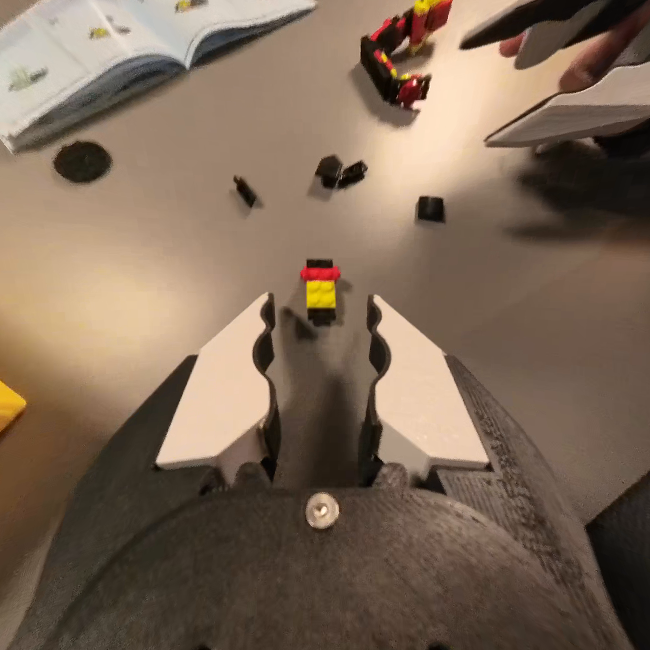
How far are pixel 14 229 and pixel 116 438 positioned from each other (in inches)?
7.41

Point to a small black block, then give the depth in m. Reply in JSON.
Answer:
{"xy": [430, 208], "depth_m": 0.184}

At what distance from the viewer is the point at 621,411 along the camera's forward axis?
6.13 inches

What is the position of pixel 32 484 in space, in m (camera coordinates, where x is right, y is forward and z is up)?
(-0.137, 0.127, -0.074)

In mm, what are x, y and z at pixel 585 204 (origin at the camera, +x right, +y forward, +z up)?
(190, 198, 87)

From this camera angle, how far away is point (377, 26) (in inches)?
9.56

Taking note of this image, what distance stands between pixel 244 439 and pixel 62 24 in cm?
32.2

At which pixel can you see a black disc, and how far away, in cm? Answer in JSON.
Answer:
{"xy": [82, 161], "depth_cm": 17.9}

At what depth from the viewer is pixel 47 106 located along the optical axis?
0.574ft

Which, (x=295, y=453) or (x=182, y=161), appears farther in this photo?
(x=182, y=161)

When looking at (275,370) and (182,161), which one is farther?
(182,161)

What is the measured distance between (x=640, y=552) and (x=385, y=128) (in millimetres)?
293

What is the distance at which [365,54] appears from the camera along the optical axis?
21.6 cm

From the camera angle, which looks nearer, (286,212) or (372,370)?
(372,370)

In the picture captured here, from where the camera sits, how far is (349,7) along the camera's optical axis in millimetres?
248

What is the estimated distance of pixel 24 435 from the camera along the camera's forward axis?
0.13 metres

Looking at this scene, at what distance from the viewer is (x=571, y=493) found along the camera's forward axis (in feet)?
0.46

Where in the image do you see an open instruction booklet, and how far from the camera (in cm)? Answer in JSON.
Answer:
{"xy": [105, 52], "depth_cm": 18.6}

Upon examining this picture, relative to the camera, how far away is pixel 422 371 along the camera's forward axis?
0.09 m

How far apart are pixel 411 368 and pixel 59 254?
20.7 centimetres
